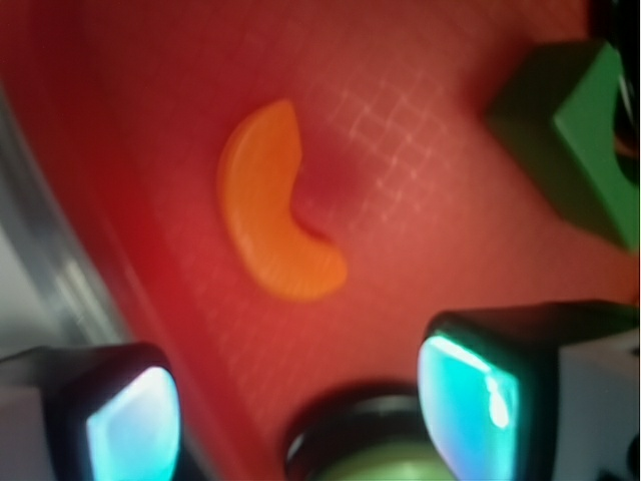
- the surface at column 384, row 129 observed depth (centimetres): 10.1
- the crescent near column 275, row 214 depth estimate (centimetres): 10.1
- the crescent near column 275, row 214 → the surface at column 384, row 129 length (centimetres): 4.2
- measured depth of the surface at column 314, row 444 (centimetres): 13.4
